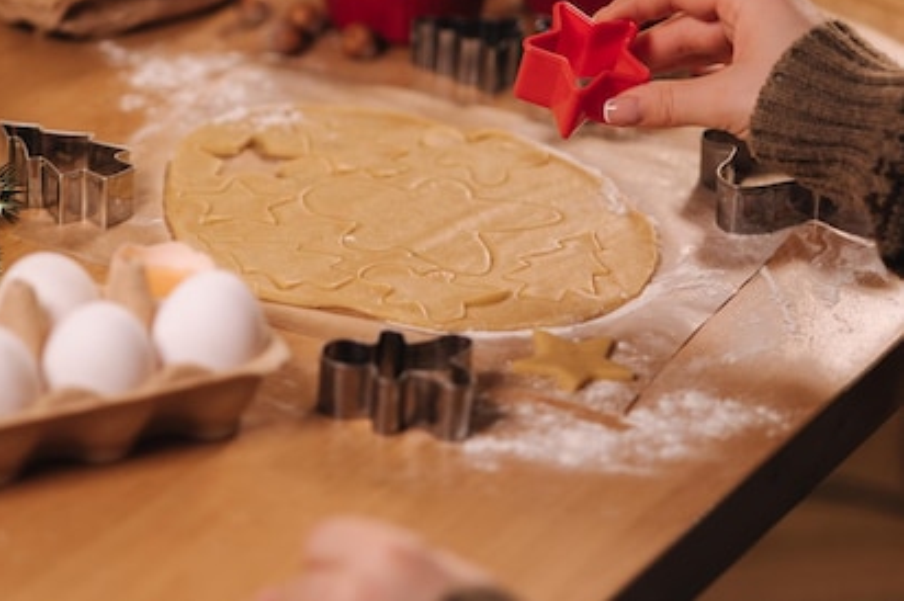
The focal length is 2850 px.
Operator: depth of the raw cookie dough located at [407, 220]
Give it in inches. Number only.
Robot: 52.6
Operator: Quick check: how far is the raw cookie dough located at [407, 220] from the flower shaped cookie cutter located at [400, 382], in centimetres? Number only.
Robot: 17.6
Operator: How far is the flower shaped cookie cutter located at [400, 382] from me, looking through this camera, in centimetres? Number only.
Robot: 117.0
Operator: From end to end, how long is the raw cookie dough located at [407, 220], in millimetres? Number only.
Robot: 233
